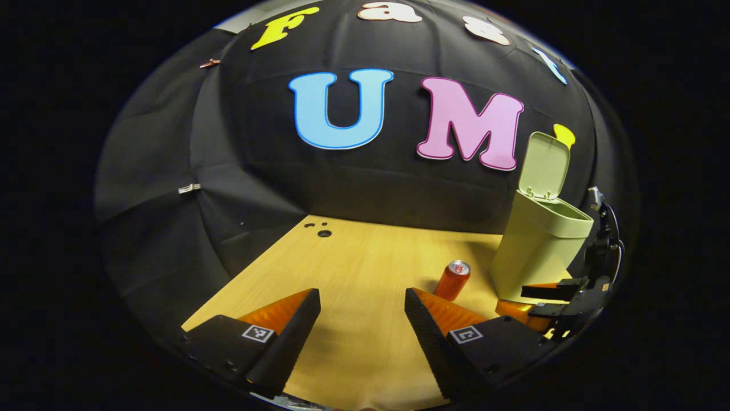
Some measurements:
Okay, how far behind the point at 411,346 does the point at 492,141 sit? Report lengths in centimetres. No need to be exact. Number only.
20
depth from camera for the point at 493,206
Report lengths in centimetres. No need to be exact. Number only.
57
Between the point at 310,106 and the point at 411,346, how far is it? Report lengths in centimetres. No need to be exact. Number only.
76
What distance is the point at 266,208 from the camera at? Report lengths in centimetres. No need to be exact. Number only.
70
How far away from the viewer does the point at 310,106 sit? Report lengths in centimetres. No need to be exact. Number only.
49
